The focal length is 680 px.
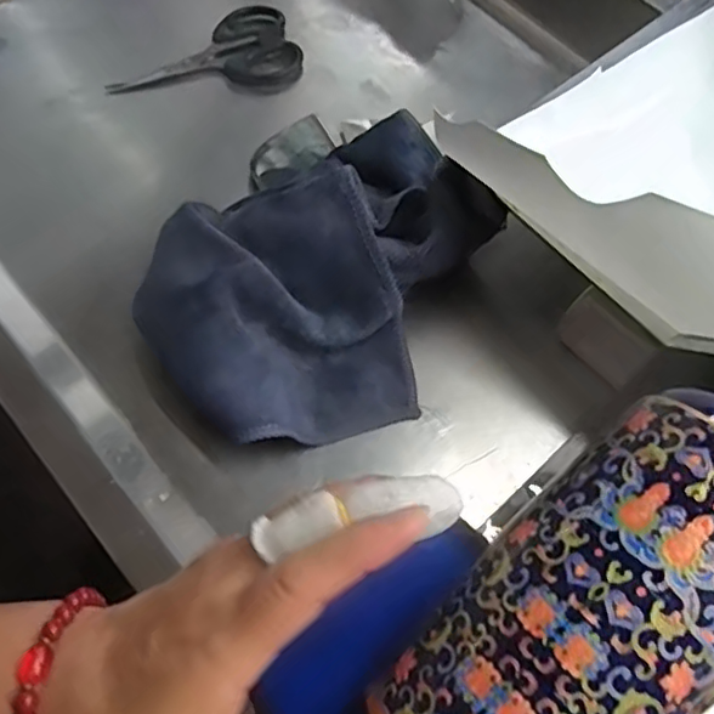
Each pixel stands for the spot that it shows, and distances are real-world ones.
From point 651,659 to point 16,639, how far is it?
233mm

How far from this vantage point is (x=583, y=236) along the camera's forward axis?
282 millimetres

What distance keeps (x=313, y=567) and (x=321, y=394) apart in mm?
161

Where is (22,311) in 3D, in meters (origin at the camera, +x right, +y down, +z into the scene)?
(-0.403, -0.055, 0.821)

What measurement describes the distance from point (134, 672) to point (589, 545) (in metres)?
0.157

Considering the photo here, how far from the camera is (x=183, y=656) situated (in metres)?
0.223

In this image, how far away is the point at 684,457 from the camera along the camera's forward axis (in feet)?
0.712

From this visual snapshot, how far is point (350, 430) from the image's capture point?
1.187 feet

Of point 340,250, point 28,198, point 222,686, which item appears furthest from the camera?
point 28,198

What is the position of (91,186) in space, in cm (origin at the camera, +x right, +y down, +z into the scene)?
(-28.7, -18.4, 73.6)

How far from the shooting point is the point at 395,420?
364 millimetres

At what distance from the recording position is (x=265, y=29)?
0.484m

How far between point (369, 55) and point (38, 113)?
35.0 centimetres

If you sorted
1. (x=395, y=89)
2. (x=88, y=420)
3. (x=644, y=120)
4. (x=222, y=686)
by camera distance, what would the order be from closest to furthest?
(x=222, y=686)
(x=644, y=120)
(x=395, y=89)
(x=88, y=420)

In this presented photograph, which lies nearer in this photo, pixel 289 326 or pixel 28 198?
pixel 289 326

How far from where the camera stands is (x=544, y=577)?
0.709 feet

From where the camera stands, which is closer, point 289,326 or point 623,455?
point 623,455

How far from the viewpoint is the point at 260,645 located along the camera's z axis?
0.214 metres

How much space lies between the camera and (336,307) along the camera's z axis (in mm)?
365

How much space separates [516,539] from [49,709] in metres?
0.177

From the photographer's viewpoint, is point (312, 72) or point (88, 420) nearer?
point (312, 72)

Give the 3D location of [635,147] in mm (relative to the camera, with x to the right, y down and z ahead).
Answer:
(158, -119, 387)

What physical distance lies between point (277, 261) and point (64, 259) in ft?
1.759
